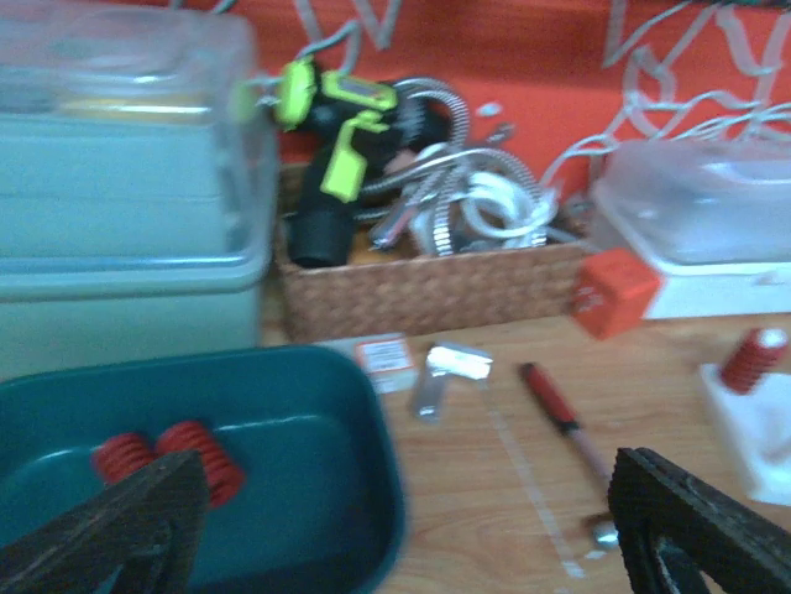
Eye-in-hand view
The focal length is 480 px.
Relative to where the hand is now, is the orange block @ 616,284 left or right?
My answer: right.
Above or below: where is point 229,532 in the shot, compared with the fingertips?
In the shot, point 229,532 is below the fingertips.
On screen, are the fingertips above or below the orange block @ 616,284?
The fingertips appear below the orange block @ 616,284 in the picture.
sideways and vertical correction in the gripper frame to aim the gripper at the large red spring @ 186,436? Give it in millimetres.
The gripper should go 140mm to the left and 135mm down.
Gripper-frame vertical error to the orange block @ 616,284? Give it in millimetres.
For the arm to point straight at the orange block @ 616,284, its up/down shift in gripper coordinates is 95mm down.
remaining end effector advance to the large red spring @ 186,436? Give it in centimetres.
16.3cm ahead.
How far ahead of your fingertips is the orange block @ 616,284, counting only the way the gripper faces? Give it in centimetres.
Around 31.8cm forward.
